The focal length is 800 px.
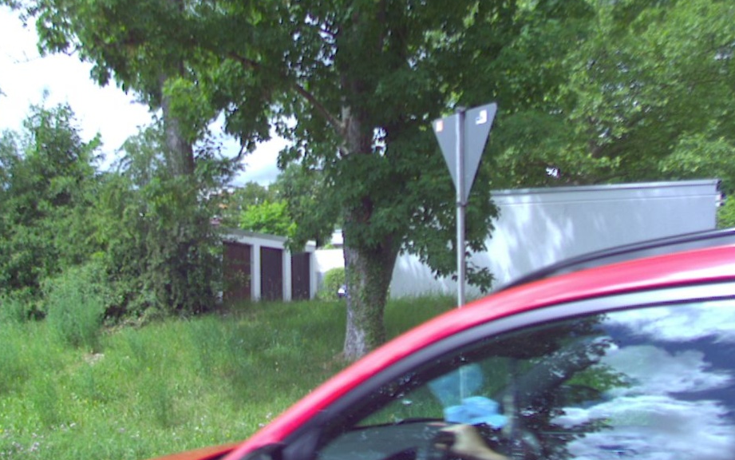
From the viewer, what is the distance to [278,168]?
42.8 ft

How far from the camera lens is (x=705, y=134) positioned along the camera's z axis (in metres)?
26.7

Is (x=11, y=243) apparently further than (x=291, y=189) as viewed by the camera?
No

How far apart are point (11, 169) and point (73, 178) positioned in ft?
5.27

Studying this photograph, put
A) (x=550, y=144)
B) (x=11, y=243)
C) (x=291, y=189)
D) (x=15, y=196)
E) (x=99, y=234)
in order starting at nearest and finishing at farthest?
(x=550, y=144) < (x=99, y=234) < (x=11, y=243) < (x=15, y=196) < (x=291, y=189)

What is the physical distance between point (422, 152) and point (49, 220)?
8.45 meters

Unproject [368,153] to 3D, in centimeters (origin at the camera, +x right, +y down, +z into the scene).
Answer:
(-4, -91, 1020)

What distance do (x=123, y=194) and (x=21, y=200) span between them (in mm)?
3147

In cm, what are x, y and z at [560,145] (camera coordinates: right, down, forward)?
(205, -87, 940)

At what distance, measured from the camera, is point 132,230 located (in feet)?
46.1

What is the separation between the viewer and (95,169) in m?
16.6

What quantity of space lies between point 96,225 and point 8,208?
279 cm

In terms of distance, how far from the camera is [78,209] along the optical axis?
16.8m

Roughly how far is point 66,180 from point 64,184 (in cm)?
204

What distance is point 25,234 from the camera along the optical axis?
1491 cm

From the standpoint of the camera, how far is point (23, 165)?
53.6 feet

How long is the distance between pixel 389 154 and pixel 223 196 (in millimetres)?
3376

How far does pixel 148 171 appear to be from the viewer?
539 inches

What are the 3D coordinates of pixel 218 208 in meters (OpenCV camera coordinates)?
(-2.78, -0.40, 14.62)

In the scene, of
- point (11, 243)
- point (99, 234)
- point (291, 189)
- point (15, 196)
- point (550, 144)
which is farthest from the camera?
point (291, 189)

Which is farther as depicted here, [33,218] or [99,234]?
[33,218]

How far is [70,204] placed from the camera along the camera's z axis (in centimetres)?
1601

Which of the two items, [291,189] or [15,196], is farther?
[291,189]
